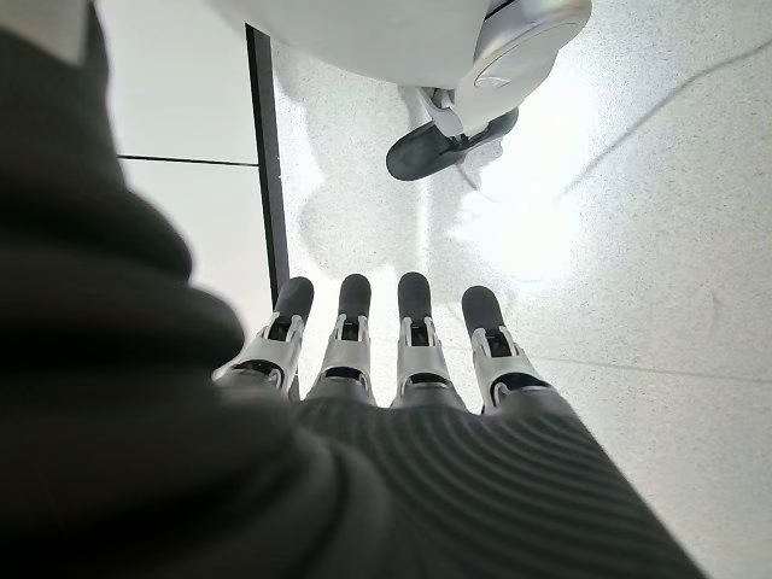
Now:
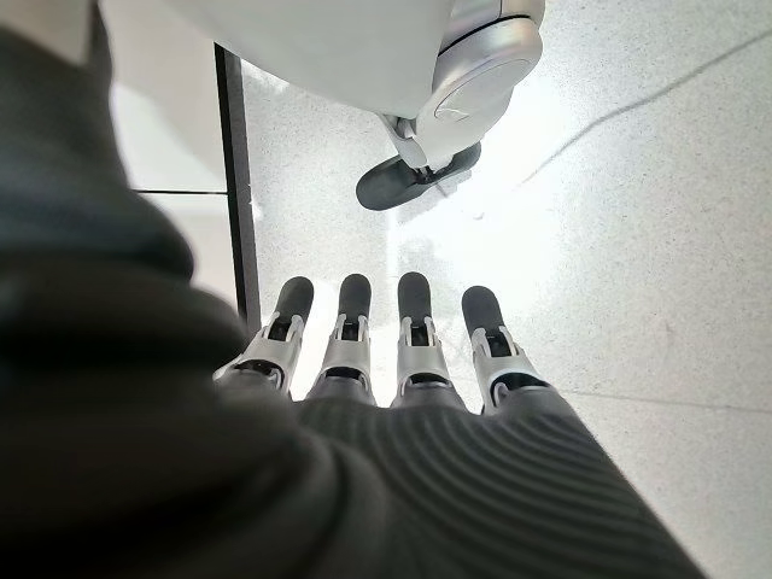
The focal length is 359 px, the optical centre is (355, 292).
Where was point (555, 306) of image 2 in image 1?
[594, 278]
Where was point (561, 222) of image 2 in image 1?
[603, 188]
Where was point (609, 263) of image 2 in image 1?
[654, 231]
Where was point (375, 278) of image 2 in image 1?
[405, 250]
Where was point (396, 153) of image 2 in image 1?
[429, 120]
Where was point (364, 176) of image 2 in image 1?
[395, 145]
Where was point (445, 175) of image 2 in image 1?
[480, 141]
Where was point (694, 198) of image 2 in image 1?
[747, 160]
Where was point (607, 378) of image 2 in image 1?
[647, 351]
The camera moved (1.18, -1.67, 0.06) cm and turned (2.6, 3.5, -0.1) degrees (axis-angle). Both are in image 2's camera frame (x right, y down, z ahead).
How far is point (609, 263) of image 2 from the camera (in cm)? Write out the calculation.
In image 1: (654, 231)
Lens distortion: small
Without the rotation = (654, 231) rotated by (-2.6, -3.5, 0.1) degrees = (617, 251)
Shift in y = 251 - 263 = -12 px
Pixels from centre = 251 - 292 = -41 px
Depth = (focal length · move down - pixels from centre · move ahead) / shift = (359 · (-1.67) - (-41) · 0.06) / (-12) = (-599.53 - (-2.46)) / (-12) = -597.07 / (-12) = 49.8 cm
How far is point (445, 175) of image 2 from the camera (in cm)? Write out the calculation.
In image 1: (480, 141)
Lens distortion: small
Without the rotation = (480, 141) rotated by (-2.6, -3.5, 0.1) degrees = (454, 163)
Shift in y = 163 - 175 = -12 px
Pixels from centre = 163 - 292 = -129 px
Depth = (focal length · move down - pixels from centre · move ahead) / shift = (359 · (-1.67) - (-129) · 0.06) / (-12) = (-599.53 - (-7.74)) / (-12) = -591.79 / (-12) = 49.3 cm
